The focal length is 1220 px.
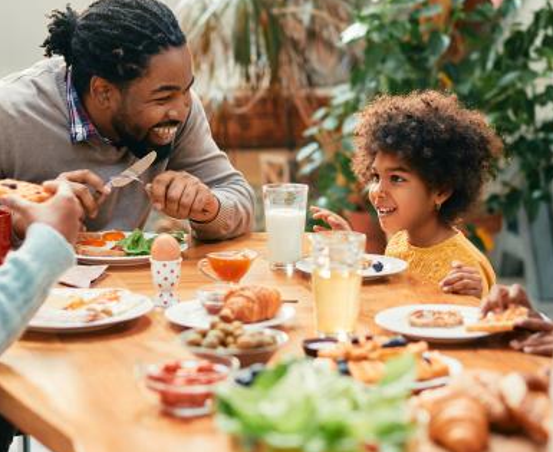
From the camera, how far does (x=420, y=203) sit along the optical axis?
2.63 metres

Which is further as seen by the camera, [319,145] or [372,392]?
[319,145]

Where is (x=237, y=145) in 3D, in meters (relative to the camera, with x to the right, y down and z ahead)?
(-0.16, -0.33, 4.97)

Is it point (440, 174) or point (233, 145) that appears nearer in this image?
point (440, 174)

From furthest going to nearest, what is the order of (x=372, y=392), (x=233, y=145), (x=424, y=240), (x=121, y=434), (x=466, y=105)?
(x=233, y=145) → (x=466, y=105) → (x=424, y=240) → (x=121, y=434) → (x=372, y=392)

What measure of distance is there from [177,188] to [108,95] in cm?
28

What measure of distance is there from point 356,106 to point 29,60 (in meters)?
1.48

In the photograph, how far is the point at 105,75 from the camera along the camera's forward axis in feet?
8.21

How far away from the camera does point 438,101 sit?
2.79 m

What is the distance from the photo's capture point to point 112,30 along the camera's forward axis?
250cm

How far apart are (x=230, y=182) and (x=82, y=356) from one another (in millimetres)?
1049

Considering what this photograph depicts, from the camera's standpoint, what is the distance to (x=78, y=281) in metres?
2.10

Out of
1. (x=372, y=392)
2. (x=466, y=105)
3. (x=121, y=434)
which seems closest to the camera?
(x=372, y=392)

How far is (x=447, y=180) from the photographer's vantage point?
8.70 ft

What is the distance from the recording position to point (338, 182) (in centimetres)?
450

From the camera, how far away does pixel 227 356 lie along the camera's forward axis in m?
1.48

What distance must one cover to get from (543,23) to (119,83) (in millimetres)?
2227

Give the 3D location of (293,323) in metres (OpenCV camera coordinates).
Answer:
(0.03, 0.15, 1.86)

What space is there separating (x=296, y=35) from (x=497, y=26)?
74 centimetres

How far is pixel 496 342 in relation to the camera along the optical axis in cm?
175

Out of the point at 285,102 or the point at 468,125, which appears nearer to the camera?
the point at 468,125

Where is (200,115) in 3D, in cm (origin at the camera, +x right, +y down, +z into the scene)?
(-17, -25, 276)

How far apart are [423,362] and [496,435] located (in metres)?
0.22
